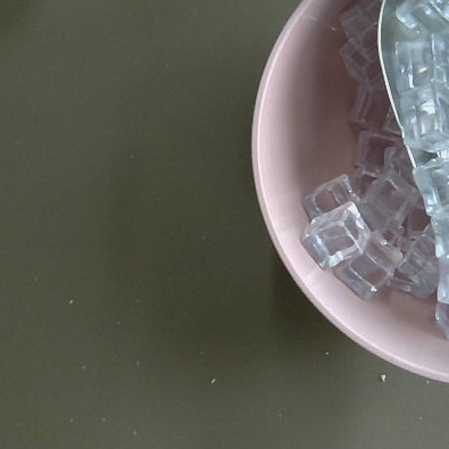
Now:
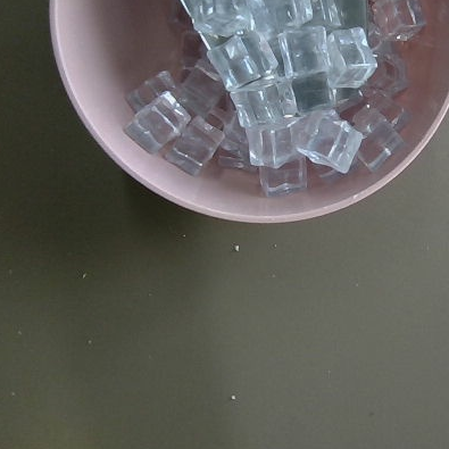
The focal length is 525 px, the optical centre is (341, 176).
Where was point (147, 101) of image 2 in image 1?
[325, 209]
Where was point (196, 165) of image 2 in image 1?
[368, 288]
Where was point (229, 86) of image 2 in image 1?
[430, 211]
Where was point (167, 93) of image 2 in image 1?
[352, 205]
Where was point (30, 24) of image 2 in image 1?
[204, 104]
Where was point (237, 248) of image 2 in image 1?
[383, 378]
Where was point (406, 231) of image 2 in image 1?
out of view
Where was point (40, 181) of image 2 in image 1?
[186, 268]
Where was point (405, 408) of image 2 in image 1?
out of view
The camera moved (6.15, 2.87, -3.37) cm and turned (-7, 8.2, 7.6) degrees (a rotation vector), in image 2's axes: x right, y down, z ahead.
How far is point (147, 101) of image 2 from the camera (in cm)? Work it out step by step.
Same point in image 1: (325, 209)
Lens distortion: small
With the camera's turn undone = (325, 209) rotated by (7, -8.2, -7.6) degrees = (249, 152)
Parallax in x = 249 − 147 = 102 px
Pixels from centre = 249 − 341 = -92 px
Depth = (focal length × move right − pixels from centre × move ahead) / parallax = (525 × 6.15 − (-92) × (-3.37)) / 102 = (3228.75 − 310.04) / 102 = 2918.71 / 102 = 28.6 cm
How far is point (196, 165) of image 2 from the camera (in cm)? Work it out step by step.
Same point in image 1: (368, 288)
Lens distortion: small
With the camera's turn undone = (368, 288) rotated by (7, -8.2, -7.6) degrees = (303, 223)
Parallax in x = 303 − 196 = 107 px
Pixels from centre = 303 − 341 = -38 px
Depth = (focal length × move right − pixels from centre × move ahead) / parallax = (525 × 6.15 − (-38) × (-3.37)) / 107 = (3228.75 − 128.06) / 107 = 3100.69 / 107 = 29.0 cm
